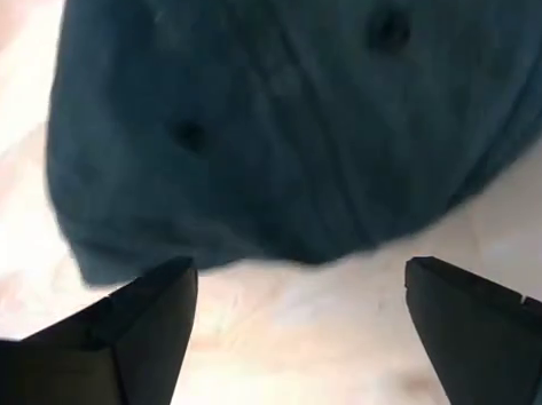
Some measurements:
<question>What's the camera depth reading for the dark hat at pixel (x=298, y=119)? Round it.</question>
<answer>12 centimeters</answer>
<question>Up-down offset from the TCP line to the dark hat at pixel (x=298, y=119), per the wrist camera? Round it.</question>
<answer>Up by 4 centimeters</answer>
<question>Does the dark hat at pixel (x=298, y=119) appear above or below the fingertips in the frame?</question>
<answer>Above</answer>
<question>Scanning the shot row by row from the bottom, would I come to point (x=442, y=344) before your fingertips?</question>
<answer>Yes</answer>
